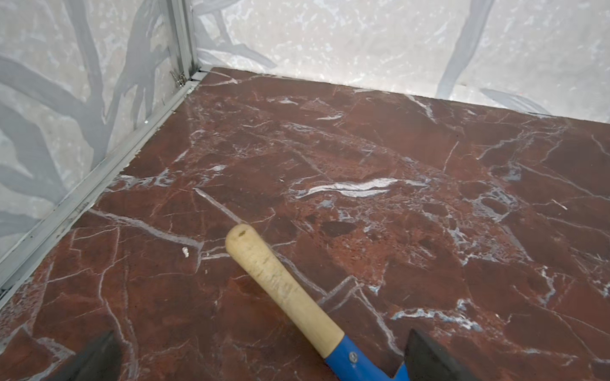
<question>distance from camera to the blue trowel seen at 290,291?</question>
<answer>173mm</answer>
<question>Depth of the spot at 16,37 from the viewer?</question>
<answer>207mm</answer>
<question>Looking at this photo, what's the depth of the spot at 400,102?</question>
<answer>387mm</answer>
<question>For this image, determine the depth of the spot at 494,313.</question>
<answer>211mm</answer>
<question>Which is nearer in depth, the spot at 245,307 or the spot at 79,82?</question>
<answer>the spot at 245,307</answer>
<question>I'd like the distance from the camera to the spot at 304,246.</question>
<answer>225mm</answer>
<question>For this image, determine the depth of the spot at 221,39.</question>
<answer>425mm</answer>
<question>Measure how far the blue trowel seen at 290,291 and the spot at 400,102 are from each other.</question>
<answer>297mm</answer>
